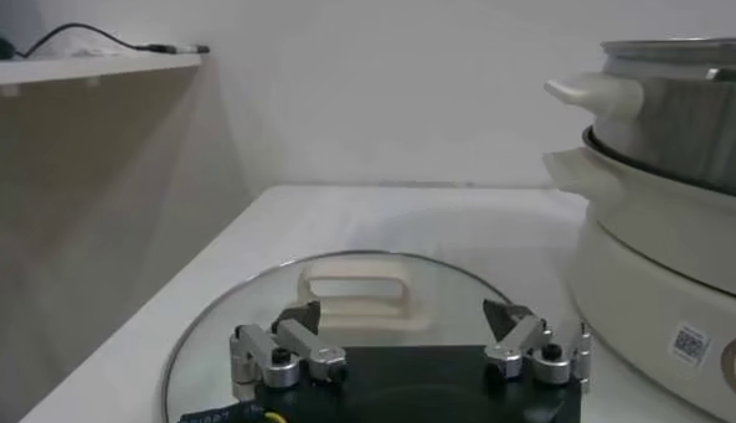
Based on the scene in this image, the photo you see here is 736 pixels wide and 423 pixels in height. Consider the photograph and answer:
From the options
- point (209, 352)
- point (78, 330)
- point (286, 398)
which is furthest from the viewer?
point (78, 330)

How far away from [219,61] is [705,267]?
65.4cm

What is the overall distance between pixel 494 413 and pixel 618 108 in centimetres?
21.4

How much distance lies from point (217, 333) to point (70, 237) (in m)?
0.627

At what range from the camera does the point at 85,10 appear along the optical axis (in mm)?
646

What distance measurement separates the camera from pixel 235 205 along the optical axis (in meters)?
0.733

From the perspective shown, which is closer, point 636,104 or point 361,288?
point 636,104

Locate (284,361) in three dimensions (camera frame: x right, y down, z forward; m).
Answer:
(-0.031, 0.057, 0.154)

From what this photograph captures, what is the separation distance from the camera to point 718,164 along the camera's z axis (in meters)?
0.210

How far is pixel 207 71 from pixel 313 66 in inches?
6.74

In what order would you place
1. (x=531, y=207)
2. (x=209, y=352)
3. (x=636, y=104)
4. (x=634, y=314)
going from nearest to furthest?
(x=636, y=104)
(x=634, y=314)
(x=209, y=352)
(x=531, y=207)

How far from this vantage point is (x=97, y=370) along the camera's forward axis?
31.7 centimetres

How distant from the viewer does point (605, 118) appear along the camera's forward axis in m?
0.265

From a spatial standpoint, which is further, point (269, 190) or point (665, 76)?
point (269, 190)

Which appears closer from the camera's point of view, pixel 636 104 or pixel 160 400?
pixel 636 104

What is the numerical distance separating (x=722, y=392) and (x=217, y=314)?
0.370 meters

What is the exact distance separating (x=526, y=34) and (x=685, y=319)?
459mm

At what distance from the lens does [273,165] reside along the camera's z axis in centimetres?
69.9

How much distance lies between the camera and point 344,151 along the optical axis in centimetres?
67.4

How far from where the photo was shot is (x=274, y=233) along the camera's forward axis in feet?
1.734

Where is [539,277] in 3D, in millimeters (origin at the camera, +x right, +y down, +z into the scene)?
(174, 67, 410)

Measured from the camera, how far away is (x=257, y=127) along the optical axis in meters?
0.678

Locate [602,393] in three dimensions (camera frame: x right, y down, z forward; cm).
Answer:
(15.9, 12.4, 27.0)
